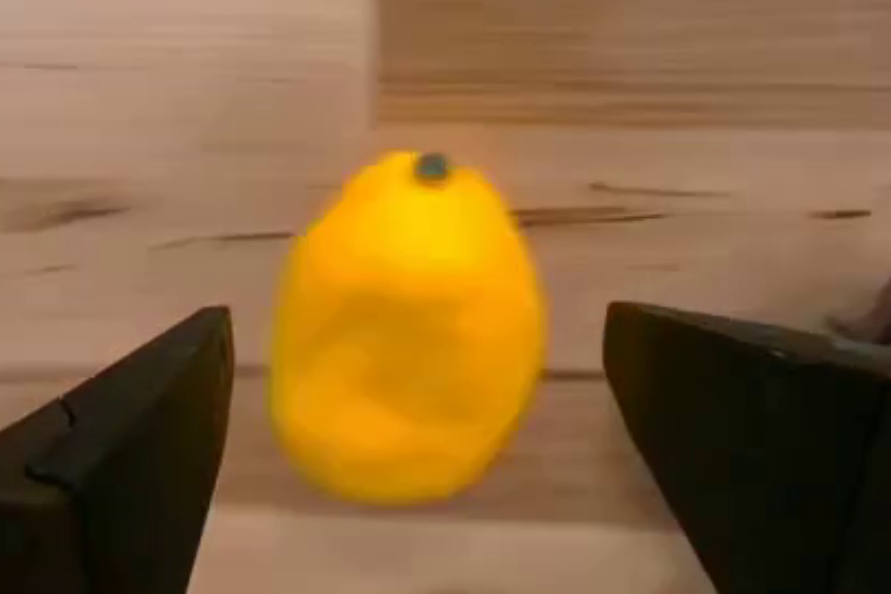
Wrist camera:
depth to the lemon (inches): 5
